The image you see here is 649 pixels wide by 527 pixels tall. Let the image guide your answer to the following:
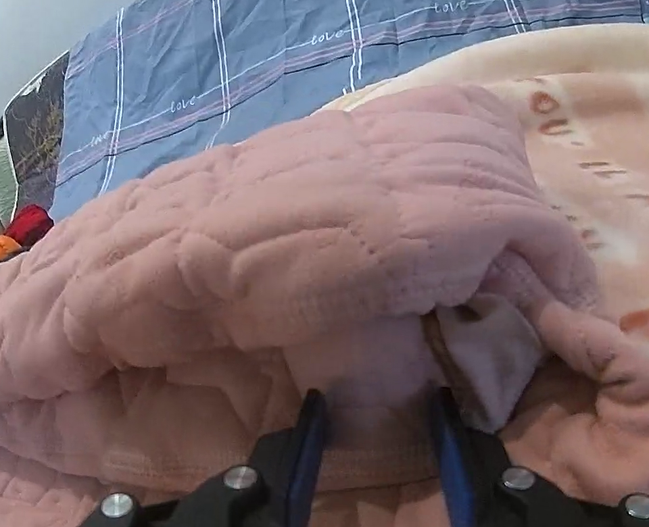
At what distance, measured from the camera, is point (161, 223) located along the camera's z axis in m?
0.12

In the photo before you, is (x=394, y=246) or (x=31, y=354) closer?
(x=394, y=246)

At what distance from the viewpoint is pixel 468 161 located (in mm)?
121

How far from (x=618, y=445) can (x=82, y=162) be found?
3.896 feet

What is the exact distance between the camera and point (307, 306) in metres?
0.10

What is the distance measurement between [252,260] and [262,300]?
0.033 feet

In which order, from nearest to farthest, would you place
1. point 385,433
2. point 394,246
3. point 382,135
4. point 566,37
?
point 394,246 < point 385,433 < point 382,135 < point 566,37

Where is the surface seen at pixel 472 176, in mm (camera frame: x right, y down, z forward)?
(42, -26, 113)

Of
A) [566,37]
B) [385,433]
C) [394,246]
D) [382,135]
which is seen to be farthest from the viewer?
[566,37]

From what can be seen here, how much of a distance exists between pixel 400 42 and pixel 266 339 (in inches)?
30.06

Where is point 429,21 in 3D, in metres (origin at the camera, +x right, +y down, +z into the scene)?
(0.188, -0.476, 0.695)

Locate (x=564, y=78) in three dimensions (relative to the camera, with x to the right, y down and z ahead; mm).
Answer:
(232, -194, 337)

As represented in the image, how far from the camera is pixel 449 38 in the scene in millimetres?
679

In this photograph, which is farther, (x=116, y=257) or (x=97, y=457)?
(x=97, y=457)

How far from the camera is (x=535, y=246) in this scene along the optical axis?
0.10m

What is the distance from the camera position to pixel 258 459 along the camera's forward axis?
3.46 inches

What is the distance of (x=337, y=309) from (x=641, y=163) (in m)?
0.29

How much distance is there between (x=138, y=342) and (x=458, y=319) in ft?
0.31

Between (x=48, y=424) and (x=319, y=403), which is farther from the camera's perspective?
(x=48, y=424)

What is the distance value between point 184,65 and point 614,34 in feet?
2.94

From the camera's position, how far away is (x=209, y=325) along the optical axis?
0.11 metres

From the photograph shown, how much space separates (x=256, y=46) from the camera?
83.1 centimetres

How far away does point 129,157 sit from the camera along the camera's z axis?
0.90m
